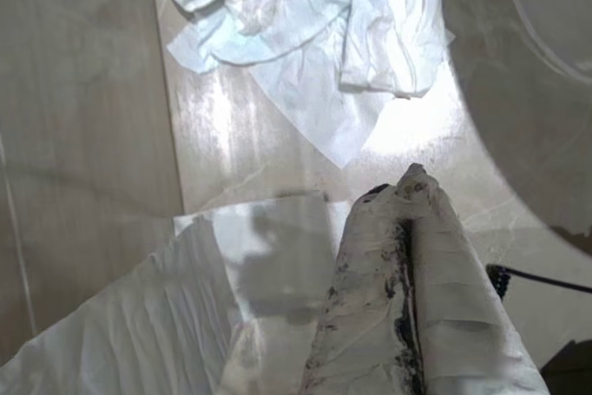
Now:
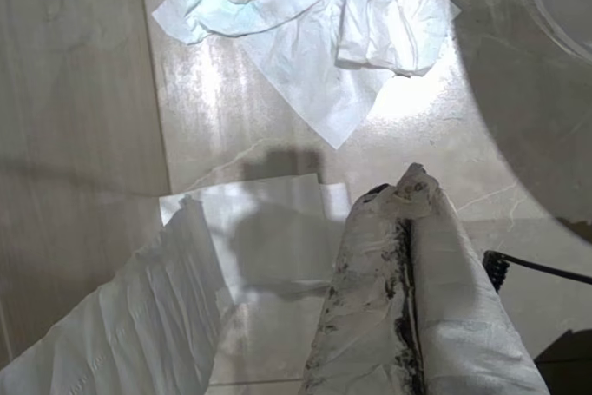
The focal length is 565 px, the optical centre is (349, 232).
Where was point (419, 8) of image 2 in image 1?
[416, 34]
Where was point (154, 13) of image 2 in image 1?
[168, 46]
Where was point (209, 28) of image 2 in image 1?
[220, 58]
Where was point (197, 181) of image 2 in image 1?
[209, 202]
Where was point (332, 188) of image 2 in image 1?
[338, 206]
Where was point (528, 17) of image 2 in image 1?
[519, 41]
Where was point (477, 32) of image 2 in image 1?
[472, 56]
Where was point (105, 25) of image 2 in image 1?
[124, 56]
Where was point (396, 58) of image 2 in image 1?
[395, 81]
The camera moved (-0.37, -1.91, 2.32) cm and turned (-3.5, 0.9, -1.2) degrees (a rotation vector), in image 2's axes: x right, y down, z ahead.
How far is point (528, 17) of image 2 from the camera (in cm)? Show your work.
Same point in image 1: (519, 41)
Lens distortion: small
Without the rotation = (519, 41) rotated by (3.5, -0.9, 1.2) degrees = (517, 6)
Disparity in x = 517 - 528 = -11 px
Pixels from centre = 517 - 349 = 168 px
Depth = (focal length * move right - pixels from centre * move ahead) / disparity = (565 * (-0.37) - 168 * 2.32) / (-11) = (-209.05 - 389.76) / (-11) = -598.81 / (-11) = 54.4 cm
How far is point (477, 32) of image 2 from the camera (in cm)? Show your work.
Same point in image 1: (472, 56)
Lens distortion: small
Without the rotation = (472, 56) rotated by (3.5, -0.9, 1.2) degrees = (469, 21)
Disparity in y = 21 - 32 = -11 px
Pixels from centre = 21 - 232 = -211 px
Depth = (focal length * move down - pixels from centre * move ahead) / disparity = (565 * (-1.91) - (-211) * 2.32) / (-11) = (-1079.15 - (-489.52)) / (-11) = -589.63 / (-11) = 53.6 cm
